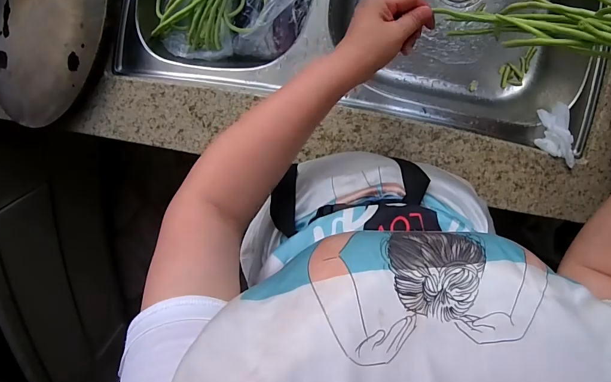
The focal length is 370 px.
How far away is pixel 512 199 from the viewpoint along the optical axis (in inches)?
19.52

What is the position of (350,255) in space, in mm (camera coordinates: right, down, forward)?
(26, 38, 216)

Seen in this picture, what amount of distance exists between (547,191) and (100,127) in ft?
2.43

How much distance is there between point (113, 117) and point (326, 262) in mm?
500

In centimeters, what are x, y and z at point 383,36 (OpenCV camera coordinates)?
(7.0, -14.9, 32.8)

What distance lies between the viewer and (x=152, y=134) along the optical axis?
0.55 meters

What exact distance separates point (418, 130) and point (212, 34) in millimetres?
362

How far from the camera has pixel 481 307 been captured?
0.636ft

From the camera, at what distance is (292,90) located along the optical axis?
32.2cm

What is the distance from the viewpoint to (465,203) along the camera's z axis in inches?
15.36

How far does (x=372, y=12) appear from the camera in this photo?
331 mm

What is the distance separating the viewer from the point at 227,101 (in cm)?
51.1

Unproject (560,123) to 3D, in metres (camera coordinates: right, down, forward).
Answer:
(0.384, -0.105, 0.459)

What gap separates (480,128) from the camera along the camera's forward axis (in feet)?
1.63

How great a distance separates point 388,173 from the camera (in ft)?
1.26

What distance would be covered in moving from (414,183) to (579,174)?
1.053 ft
